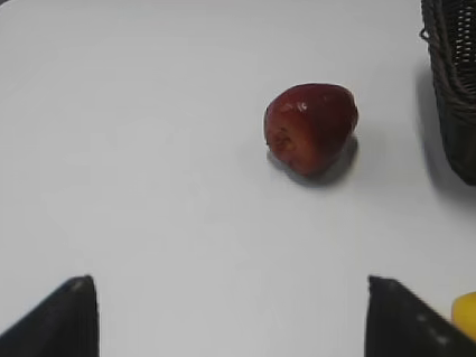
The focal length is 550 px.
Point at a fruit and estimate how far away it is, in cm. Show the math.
Position in the image: (309, 122)
Edge pixels: (284, 162), (330, 84)
Apparent size = √((330 − 284)² + (162 − 84)²) = 91 px
Real size ≈ 7.3 cm
Distance from the camera = focal length × real size / apparent size = 550 × 7.3 / 91 = 44.1 cm
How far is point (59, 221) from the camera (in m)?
0.455
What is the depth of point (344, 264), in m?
0.411
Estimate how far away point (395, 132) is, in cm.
50.6
